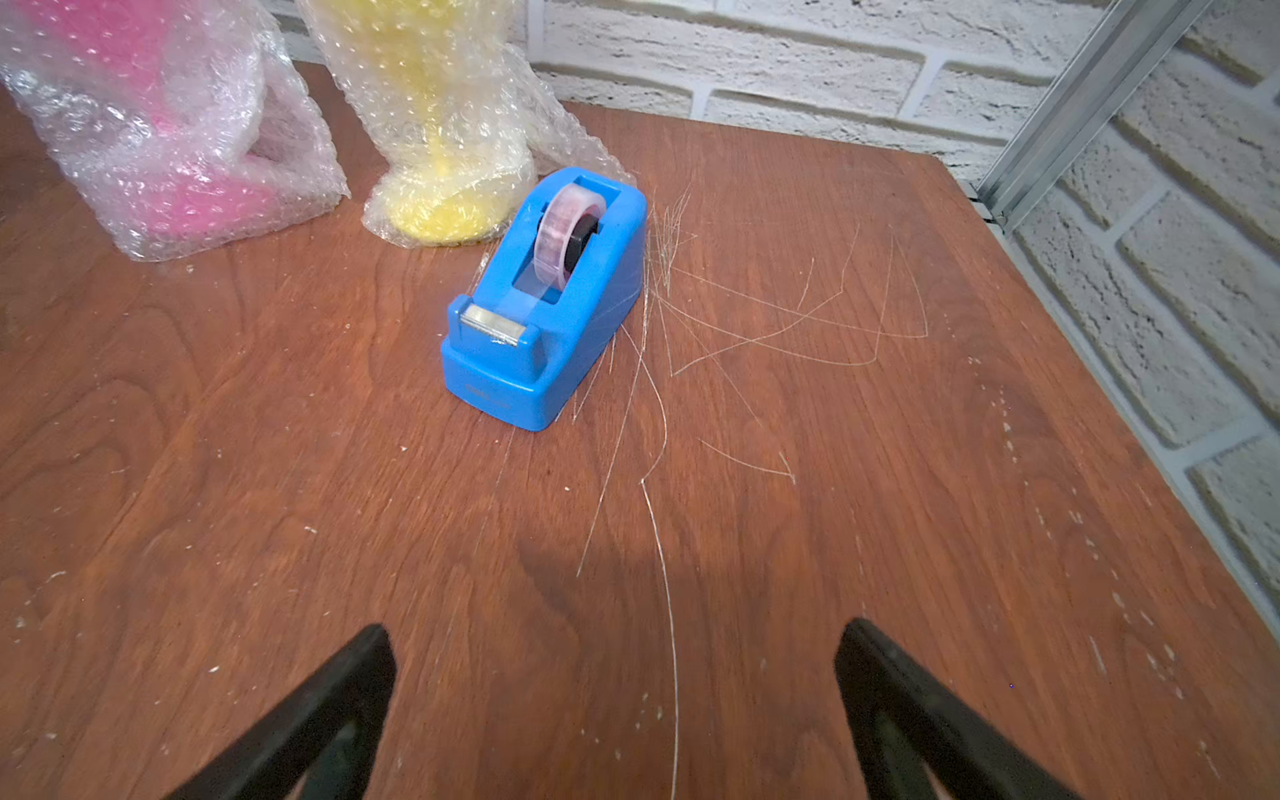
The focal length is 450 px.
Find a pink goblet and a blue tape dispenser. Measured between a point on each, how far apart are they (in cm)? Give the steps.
Pink goblet: at (180, 200), depth: about 20.6 cm
Blue tape dispenser: at (547, 297), depth: about 18.9 cm
Difference across the image: about 17.8 cm
Depth difference = 20.6 - 18.9 = 1.7 cm
Distance = sqrt(difference across the image^2 + depth difference^2) = sqrt(17.8^2 + 1.7^2) = 17.9 cm
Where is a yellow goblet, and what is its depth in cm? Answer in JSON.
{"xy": [429, 209], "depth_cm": 23.3}
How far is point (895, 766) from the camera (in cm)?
8.1
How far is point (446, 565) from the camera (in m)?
0.15
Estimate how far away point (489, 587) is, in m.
0.15
